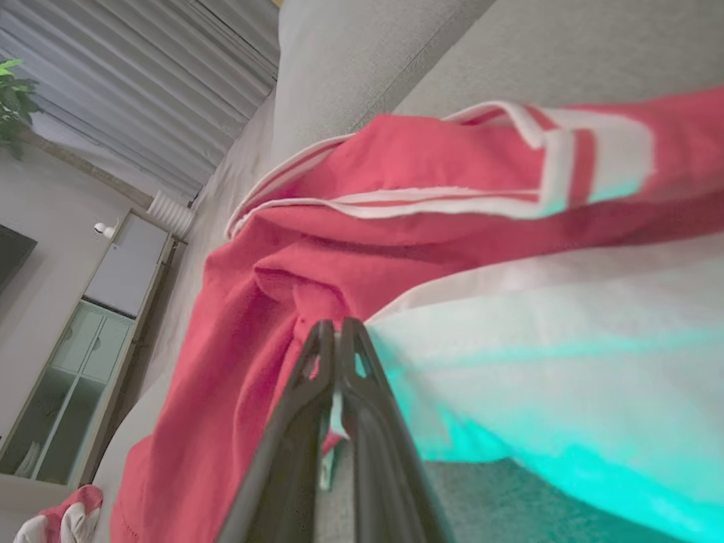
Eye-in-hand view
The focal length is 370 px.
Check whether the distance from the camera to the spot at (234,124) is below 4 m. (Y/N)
Y
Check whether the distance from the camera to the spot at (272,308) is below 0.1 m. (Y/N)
N
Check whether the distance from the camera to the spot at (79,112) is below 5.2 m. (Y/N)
Y
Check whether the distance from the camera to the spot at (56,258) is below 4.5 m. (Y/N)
Y
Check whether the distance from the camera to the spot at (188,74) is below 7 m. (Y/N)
Y
